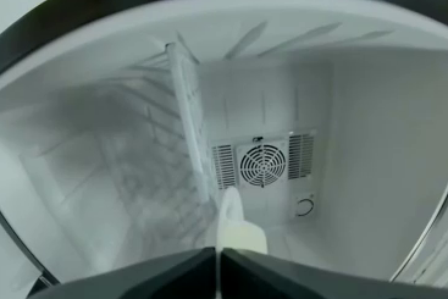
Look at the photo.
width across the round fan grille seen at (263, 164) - 77 millimeters
